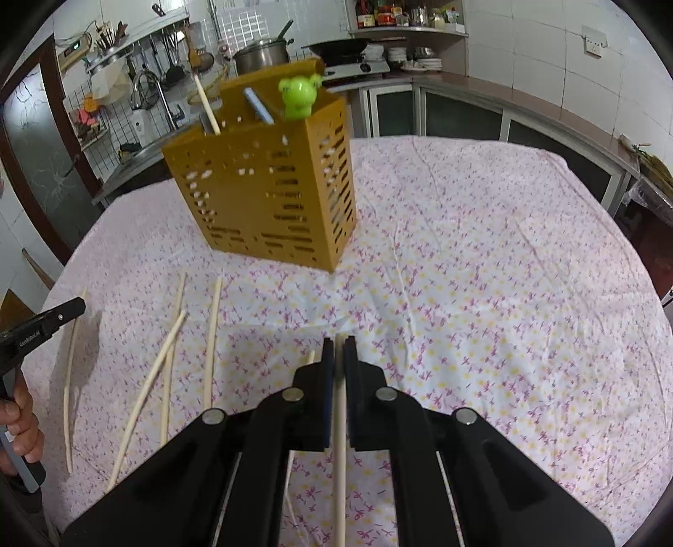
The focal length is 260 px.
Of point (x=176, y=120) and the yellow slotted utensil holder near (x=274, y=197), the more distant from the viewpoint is point (x=176, y=120).
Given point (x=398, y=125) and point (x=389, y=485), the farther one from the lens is point (x=398, y=125).
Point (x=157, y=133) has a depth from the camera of 1006 millimetres.
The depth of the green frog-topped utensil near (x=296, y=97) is 112 millimetres.
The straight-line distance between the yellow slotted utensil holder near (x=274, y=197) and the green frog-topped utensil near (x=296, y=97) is 83 millimetres.
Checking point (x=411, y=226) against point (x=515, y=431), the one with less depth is point (x=515, y=431).
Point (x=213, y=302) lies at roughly 217 millimetres from the camera.
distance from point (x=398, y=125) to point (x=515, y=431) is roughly 1381 millimetres
